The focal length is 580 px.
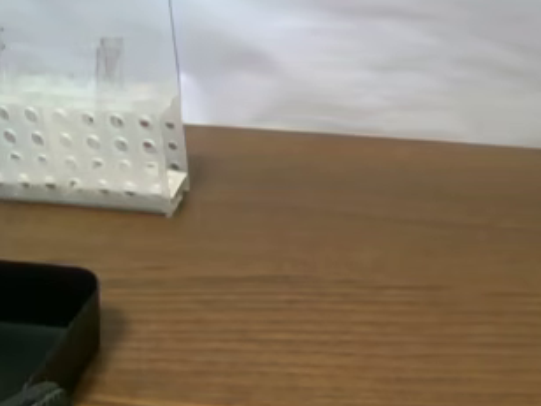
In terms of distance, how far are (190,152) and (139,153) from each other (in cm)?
12.9

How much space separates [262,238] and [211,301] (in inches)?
3.33

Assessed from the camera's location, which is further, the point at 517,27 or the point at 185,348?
the point at 517,27

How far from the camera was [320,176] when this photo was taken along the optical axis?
0.548 metres

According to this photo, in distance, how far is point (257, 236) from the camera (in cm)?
46.3

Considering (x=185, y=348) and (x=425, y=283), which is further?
(x=425, y=283)

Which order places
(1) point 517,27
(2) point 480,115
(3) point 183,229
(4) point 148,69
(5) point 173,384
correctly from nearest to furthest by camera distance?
(5) point 173,384, (3) point 183,229, (1) point 517,27, (2) point 480,115, (4) point 148,69

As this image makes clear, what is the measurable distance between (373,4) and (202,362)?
38.9 centimetres

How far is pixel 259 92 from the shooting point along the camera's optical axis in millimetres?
629

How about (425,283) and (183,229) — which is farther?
(183,229)

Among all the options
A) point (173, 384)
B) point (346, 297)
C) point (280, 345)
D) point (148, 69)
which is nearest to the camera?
point (173, 384)

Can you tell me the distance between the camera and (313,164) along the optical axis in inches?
22.46

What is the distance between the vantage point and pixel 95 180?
1.604ft

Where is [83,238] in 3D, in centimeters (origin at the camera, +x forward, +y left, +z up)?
(46.8, 14.2, -2.8)

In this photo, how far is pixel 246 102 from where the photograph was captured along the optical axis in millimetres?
639

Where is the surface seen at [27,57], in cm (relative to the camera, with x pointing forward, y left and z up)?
(65.7, 25.2, 15.1)

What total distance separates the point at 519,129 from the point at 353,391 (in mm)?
402

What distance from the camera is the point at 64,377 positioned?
1.027 feet

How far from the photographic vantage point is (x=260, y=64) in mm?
614

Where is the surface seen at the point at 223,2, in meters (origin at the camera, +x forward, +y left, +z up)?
(0.592, 0.043, 0.196)

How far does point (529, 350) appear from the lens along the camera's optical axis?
338mm

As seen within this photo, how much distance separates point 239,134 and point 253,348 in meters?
0.327

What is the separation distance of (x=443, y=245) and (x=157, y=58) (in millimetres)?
365
